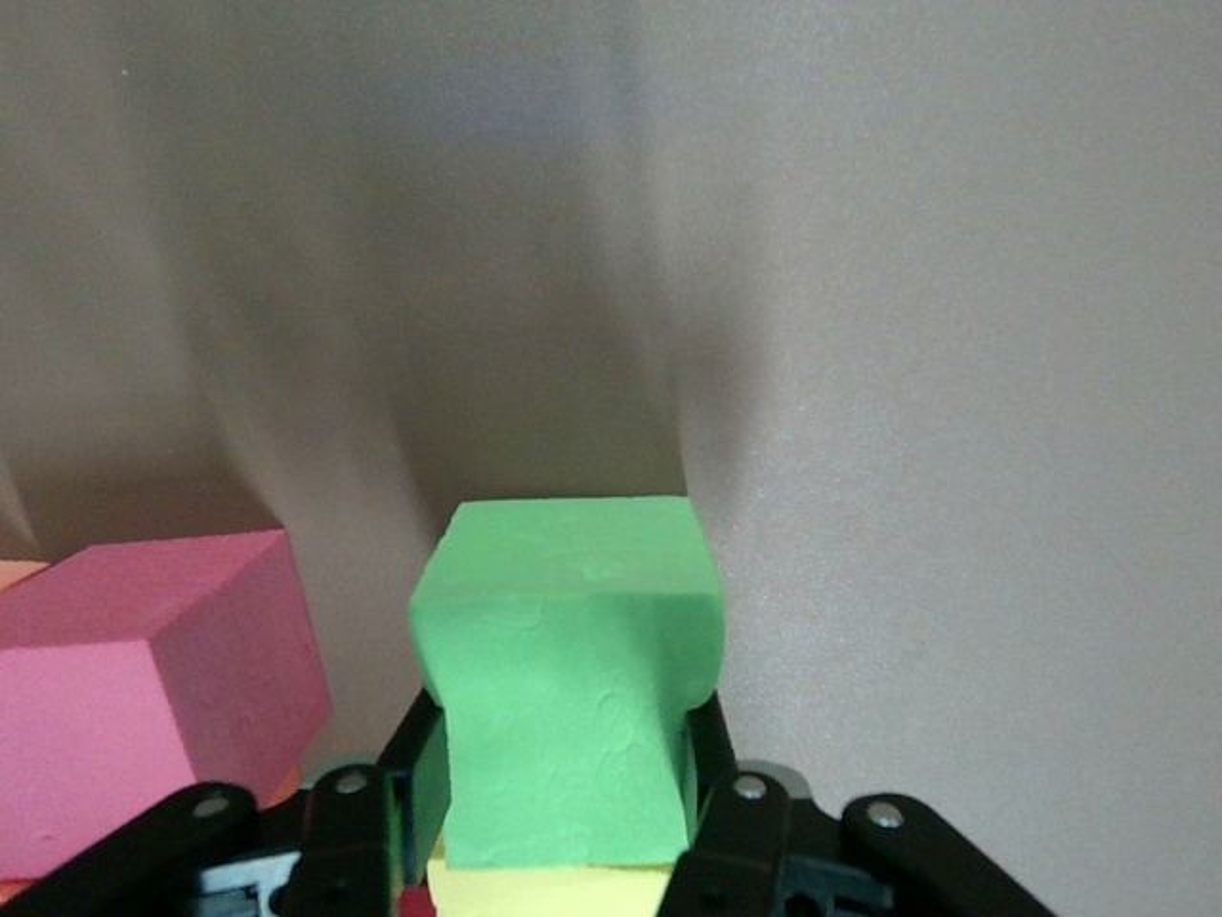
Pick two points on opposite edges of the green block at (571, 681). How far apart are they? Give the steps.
True span ~ 5.4 cm
Endpoints: (426, 685), (716, 679)
Span in the image = sqrt((716 - 426)**2 + (685 - 679)**2) = 290 px
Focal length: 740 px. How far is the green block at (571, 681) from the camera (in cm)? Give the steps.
Depth = focal length * true span / span in the image = 740 * 5.4 / 290 = 13.8 cm
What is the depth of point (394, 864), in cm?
9.4
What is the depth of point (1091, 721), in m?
0.207
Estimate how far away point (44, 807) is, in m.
0.161
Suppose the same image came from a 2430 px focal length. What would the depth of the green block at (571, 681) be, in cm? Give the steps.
Depth = focal length * true span / span in the image = 2430 * 5.4 / 290 = 45.2 cm
